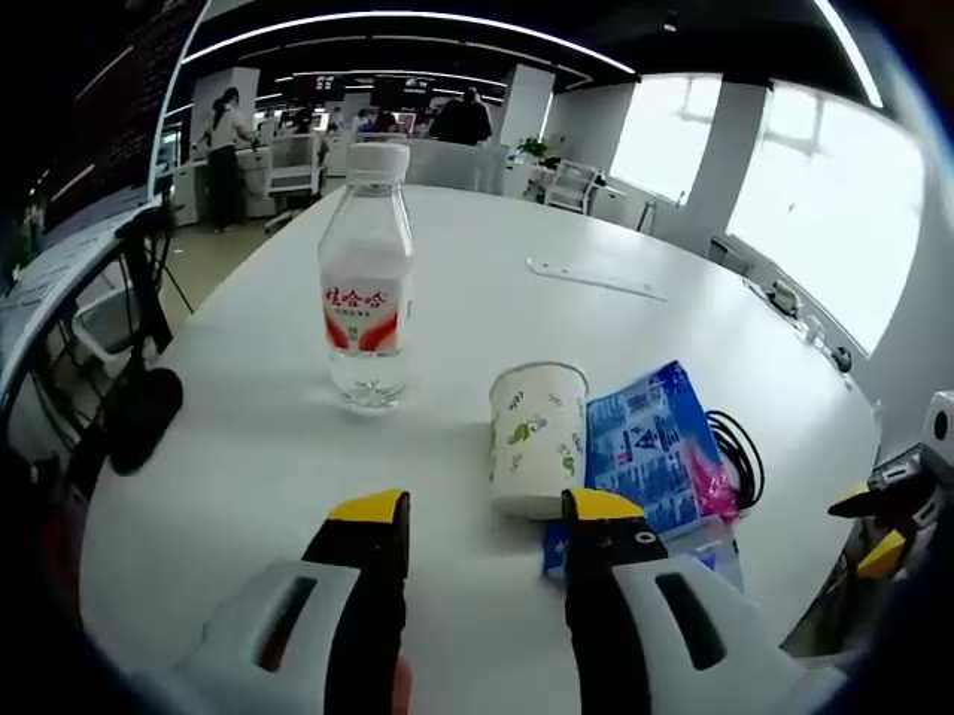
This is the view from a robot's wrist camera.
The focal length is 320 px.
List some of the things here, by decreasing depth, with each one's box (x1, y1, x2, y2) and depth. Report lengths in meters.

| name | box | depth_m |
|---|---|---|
| green potted plant | [517, 137, 549, 162] | 2.936 |
| white office chair | [544, 161, 599, 214] | 2.860 |
| white office chair | [268, 131, 322, 194] | 1.921 |
| white office chair | [405, 139, 508, 195] | 0.913 |
| white plastic strip | [526, 258, 668, 302] | 0.492 |
| white paper cup | [489, 362, 589, 520] | 0.167 |
| blue plastic packet | [544, 360, 738, 573] | 0.157 |
| clear plastic water bottle | [319, 143, 413, 413] | 0.139 |

